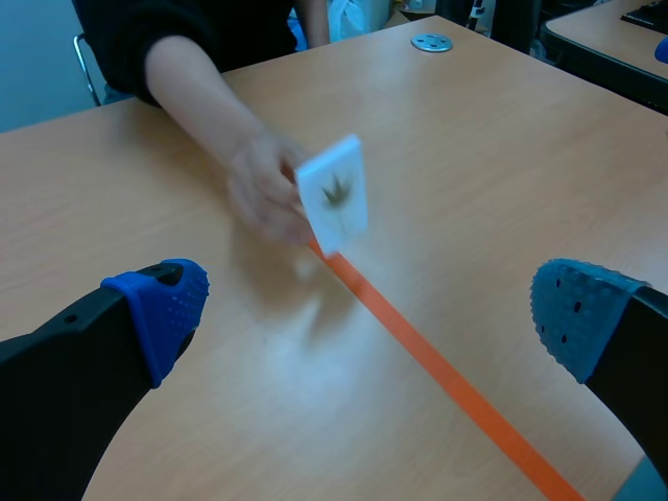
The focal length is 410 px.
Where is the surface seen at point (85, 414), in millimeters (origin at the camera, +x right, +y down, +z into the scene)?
(-46, 28, 73)

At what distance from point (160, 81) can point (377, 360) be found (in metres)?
0.354

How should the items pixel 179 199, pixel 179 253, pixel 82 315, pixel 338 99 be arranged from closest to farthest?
1. pixel 82 315
2. pixel 179 253
3. pixel 179 199
4. pixel 338 99

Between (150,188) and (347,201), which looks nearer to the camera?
(347,201)

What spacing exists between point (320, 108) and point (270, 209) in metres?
0.269

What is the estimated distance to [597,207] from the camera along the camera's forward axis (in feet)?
1.523

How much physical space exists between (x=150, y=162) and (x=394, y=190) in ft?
0.911

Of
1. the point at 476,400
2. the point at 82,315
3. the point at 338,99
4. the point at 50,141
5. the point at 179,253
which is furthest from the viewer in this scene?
the point at 338,99

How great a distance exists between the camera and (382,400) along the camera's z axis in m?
0.309

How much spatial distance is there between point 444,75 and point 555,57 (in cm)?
35.9

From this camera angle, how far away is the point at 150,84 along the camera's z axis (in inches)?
17.19

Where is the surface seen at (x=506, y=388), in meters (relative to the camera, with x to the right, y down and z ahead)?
(0.132, 0.102, 0.319)

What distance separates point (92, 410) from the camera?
0.075 m

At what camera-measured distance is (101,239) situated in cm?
39.2

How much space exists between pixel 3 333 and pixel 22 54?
2.572ft

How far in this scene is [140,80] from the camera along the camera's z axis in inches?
17.78

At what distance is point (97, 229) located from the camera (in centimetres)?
40.1

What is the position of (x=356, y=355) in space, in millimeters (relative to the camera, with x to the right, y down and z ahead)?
(15, 78, 331)

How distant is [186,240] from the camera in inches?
15.60

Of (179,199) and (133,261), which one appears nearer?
(133,261)

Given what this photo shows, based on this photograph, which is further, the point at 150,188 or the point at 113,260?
the point at 150,188

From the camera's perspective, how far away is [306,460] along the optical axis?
28.0cm

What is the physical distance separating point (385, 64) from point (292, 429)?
0.587m
